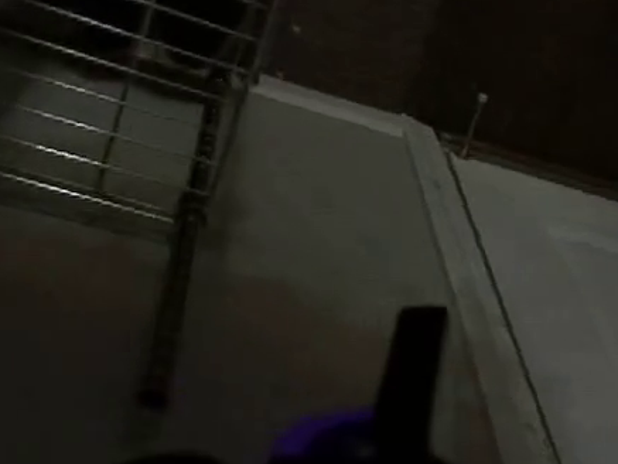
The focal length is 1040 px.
The z-distance from the camera to point (88,106) is 1321mm.
In this image, the depth of point (321,269) is roughly 1104mm.
The camera depth at point (538,377) is 1016mm.
From the viewpoint of this photo, point (586,36) is 1604mm away.
Seen from the camera, point (154,374) lies at a depth of 771mm.
A string stretched from point (538,377) to point (154,374) would measure 414mm.
The camera depth at point (211,283) is 1003mm.
